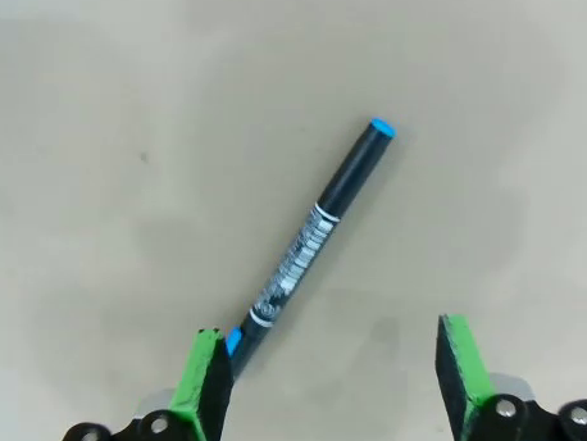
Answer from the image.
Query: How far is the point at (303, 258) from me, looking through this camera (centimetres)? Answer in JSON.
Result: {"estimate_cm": 16.6}
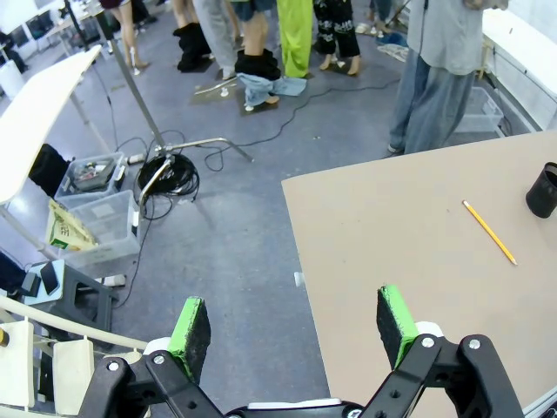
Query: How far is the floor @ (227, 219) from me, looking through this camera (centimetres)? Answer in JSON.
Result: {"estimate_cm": 173.3}
